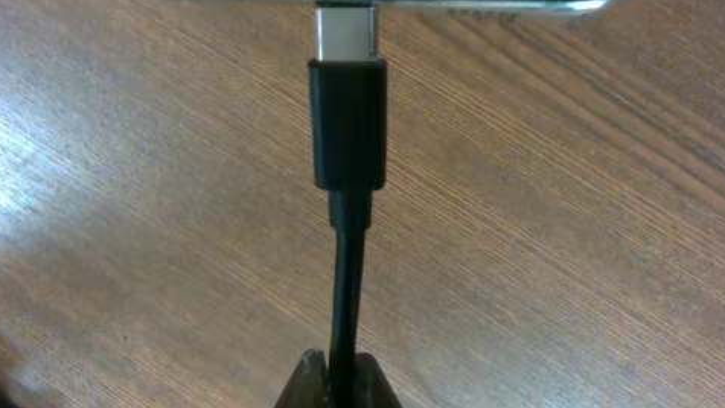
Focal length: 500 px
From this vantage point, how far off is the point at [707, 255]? 26.2 centimeters
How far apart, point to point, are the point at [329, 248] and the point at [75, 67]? 18.5 centimeters
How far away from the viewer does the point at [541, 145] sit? 26.6 centimeters
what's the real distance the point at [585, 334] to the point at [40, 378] 32.0 centimeters
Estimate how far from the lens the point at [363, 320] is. 27.8 centimeters
